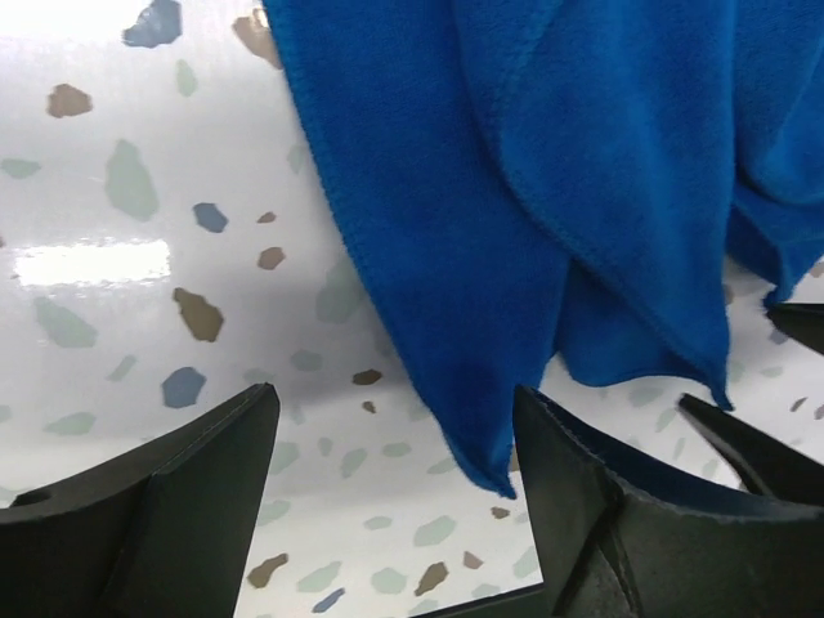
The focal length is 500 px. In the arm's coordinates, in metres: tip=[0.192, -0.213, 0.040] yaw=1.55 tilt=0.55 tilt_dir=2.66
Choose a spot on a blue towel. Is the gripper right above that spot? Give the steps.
Blue towel: pixel (545, 170)
Going straight down, the gripper lands at: (372, 353)
Offset right in the image ≈ 0.048 m
Offset up in the image ≈ 0.063 m
Image right, in the arm's axes = (cos(yaw), sin(yaw)) = (cos(1.55), sin(1.55)) = (0.021, 1.000)
Image up, in the arm's axes = (-sin(yaw), cos(yaw)) = (-1.000, 0.021)
Move = offset right × image right + offset up × image up = 0.048 × (0.021, 1.000) + 0.063 × (-1.000, 0.021) = (-0.062, 0.049) m
New position = tip + move = (0.192, -0.213) + (-0.062, 0.049) = (0.130, -0.164) m
Distance to move = √((-0.062)² + 0.049²) = 0.079 m
Lined up (within 0.02 m)? 0.079 ≥ 0.02, so no
